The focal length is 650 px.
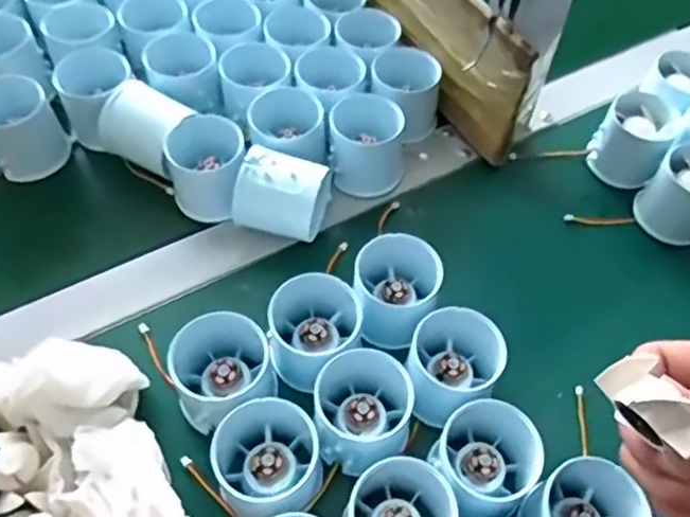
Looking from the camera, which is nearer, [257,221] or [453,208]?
[257,221]

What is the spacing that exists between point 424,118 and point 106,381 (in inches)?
11.87

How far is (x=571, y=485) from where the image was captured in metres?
0.351

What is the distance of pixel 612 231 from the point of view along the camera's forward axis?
1.541ft

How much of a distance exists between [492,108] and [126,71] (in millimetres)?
268

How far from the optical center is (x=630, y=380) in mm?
248

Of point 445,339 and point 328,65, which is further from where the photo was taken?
point 328,65

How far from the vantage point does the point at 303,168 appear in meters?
0.424

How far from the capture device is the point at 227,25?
529 millimetres

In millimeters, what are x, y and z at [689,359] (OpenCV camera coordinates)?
(152, 45, 278)

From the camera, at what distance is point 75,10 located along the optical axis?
1.703 ft

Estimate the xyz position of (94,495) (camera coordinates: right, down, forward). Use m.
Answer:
(-0.121, 0.115, 0.322)

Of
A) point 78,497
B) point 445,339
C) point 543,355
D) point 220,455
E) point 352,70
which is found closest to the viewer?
point 78,497

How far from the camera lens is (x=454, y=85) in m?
0.488

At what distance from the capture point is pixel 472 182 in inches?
19.11

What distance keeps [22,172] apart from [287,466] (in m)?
0.301

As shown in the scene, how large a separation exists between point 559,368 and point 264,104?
28.4 centimetres

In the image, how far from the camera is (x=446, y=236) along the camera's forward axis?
18.84 inches

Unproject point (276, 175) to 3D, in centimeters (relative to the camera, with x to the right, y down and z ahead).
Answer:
(-4.4, -5.3, 41.7)

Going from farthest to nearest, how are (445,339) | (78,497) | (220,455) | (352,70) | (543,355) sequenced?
(352,70), (543,355), (445,339), (220,455), (78,497)

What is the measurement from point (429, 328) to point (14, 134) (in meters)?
0.321

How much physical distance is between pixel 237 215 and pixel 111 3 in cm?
23.9
